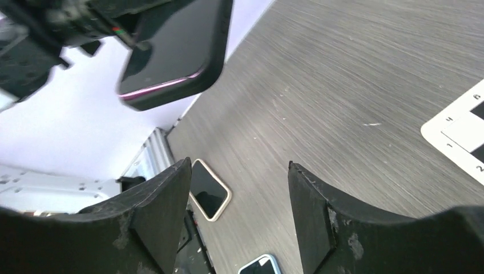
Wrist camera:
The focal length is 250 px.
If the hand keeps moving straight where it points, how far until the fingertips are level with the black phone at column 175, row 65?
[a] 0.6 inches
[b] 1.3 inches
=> b
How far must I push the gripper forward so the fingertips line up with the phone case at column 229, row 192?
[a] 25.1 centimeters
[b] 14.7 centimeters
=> b
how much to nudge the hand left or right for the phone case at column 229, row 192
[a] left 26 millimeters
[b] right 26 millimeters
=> a
